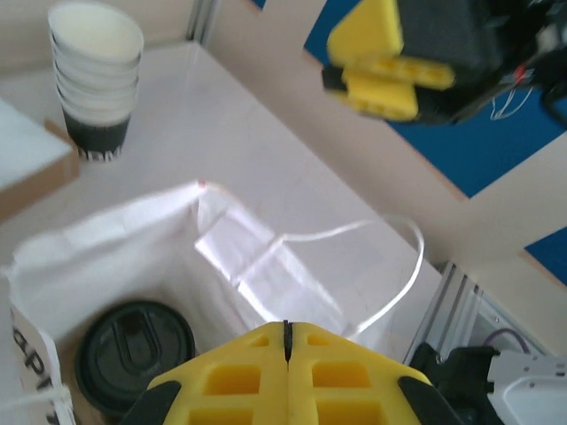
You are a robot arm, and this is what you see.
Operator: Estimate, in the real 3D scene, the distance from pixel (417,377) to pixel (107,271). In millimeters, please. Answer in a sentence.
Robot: The actual distance between pixel (417,377) and pixel (107,271) is close to 231 mm.
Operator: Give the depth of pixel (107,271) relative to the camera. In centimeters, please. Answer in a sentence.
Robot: The camera is separated from pixel (107,271) by 24.1 cm.
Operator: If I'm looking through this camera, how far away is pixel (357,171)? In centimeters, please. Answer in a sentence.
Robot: In this image, the depth of pixel (357,171) is roughly 72.6 cm.
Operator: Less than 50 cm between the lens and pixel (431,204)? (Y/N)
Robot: N.
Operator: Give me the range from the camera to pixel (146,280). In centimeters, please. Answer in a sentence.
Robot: Looking through the camera, pixel (146,280) is about 30.3 cm away.
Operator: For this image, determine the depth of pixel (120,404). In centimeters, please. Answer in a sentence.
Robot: From the viewpoint of this photo, pixel (120,404) is 25.1 cm away.
